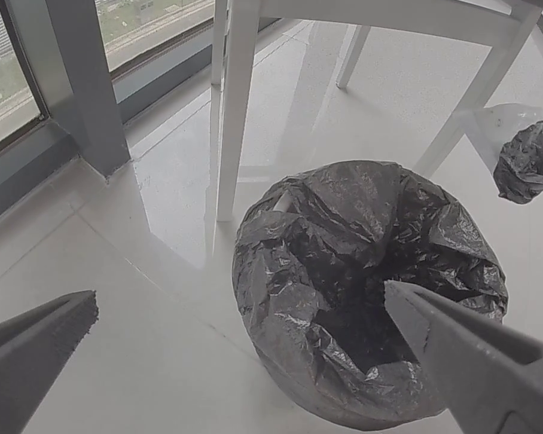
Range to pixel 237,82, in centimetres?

32.0 centimetres from the camera.

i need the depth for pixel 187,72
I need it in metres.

It's about 0.649 metres away.

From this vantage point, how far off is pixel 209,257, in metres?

Estimated at 0.496 metres.

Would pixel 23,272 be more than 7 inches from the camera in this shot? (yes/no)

Yes

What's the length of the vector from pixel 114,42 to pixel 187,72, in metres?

About 0.188 metres apart.

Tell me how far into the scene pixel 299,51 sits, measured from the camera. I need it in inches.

31.4 inches or so.

